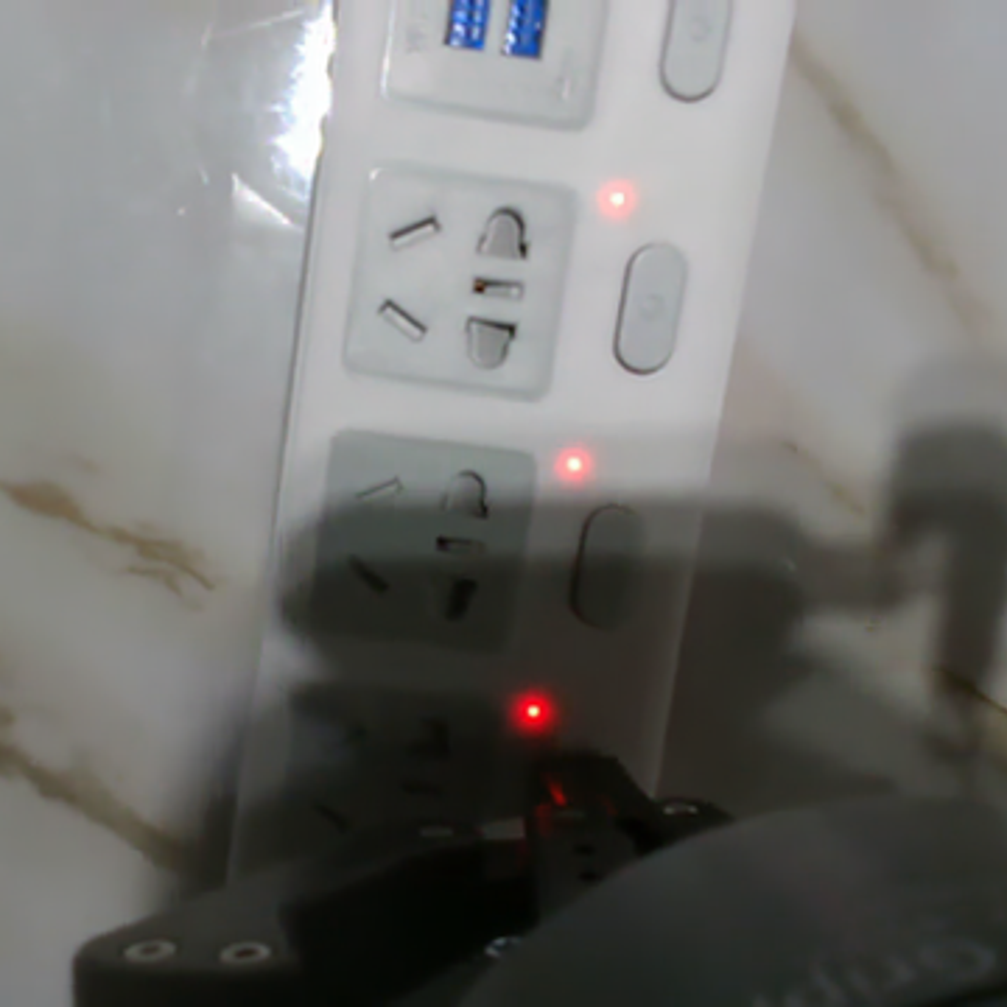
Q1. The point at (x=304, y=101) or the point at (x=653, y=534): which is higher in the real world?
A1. the point at (x=653, y=534)

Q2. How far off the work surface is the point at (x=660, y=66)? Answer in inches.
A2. approx. 1.2 inches

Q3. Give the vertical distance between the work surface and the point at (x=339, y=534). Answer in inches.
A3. approx. 1.2 inches

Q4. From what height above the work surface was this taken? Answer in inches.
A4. approx. 9.1 inches

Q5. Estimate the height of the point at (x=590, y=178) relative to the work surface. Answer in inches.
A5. approx. 1.2 inches

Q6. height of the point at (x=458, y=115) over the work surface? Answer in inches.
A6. approx. 1.1 inches

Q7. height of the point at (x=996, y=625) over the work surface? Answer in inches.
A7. approx. 0.0 inches

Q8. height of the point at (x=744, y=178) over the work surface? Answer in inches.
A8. approx. 1.2 inches

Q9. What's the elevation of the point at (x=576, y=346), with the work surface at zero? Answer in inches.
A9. approx. 1.2 inches

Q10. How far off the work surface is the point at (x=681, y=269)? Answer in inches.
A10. approx. 1.2 inches

